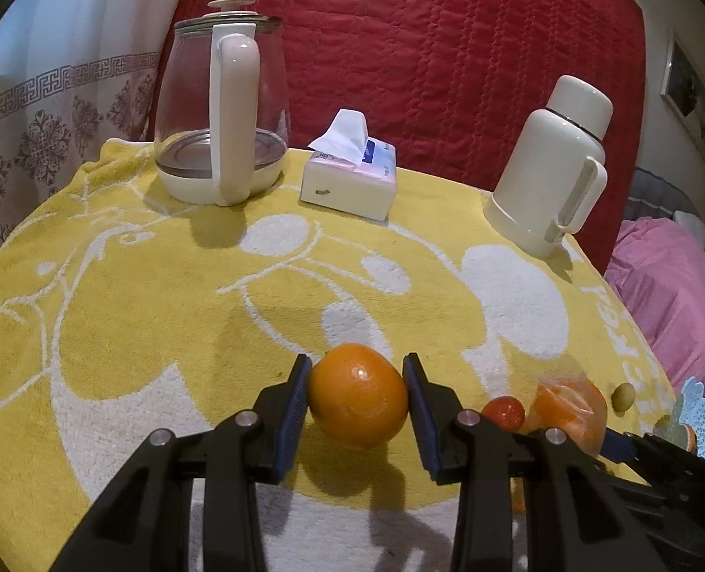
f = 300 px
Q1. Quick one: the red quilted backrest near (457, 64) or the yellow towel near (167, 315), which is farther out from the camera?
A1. The red quilted backrest

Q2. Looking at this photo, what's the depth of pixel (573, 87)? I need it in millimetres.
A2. 219 mm

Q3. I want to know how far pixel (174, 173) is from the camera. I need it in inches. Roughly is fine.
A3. 9 in

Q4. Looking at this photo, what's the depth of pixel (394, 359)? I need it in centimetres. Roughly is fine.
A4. 18 cm

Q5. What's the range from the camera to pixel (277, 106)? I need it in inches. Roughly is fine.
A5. 10 in

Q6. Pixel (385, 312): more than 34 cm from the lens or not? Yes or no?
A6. No

